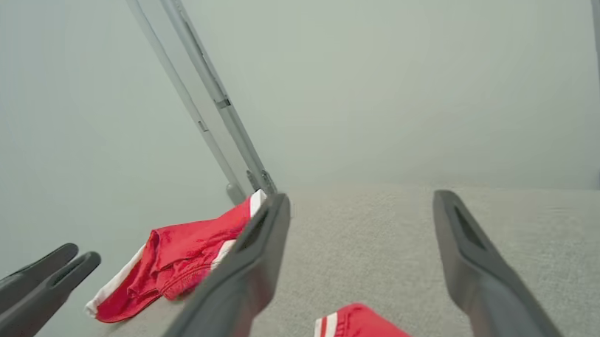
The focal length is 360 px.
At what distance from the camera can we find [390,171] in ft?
2.828

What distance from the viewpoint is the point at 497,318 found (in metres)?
0.066

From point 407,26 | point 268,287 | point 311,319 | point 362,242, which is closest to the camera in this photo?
point 268,287

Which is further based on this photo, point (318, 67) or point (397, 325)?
point (318, 67)

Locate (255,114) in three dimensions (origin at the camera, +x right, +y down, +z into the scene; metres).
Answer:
(-0.131, -0.165, 1.144)

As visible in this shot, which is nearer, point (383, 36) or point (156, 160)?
point (383, 36)

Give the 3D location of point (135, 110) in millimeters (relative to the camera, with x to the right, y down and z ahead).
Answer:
(-432, -152, 1026)

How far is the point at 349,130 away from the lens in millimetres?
890

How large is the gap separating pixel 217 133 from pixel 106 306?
0.790m

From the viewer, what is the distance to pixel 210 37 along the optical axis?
3.632 feet

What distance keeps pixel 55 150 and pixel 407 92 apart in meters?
0.758

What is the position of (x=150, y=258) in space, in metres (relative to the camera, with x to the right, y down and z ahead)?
(-0.196, 0.120, 0.508)

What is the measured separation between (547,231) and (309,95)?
0.714 metres

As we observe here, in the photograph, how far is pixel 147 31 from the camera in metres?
1.040

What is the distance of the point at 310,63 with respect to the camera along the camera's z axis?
0.875 meters

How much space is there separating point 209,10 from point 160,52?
0.179m

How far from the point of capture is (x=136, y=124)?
1.029 metres

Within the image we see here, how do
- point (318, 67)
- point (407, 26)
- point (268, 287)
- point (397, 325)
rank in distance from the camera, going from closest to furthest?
point (268, 287) < point (397, 325) < point (407, 26) < point (318, 67)

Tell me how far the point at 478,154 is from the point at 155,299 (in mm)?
592

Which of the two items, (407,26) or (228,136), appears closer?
(407,26)

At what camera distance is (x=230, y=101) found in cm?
120.5

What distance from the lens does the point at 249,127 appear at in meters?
1.204

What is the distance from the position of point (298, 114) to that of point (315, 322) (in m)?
0.753
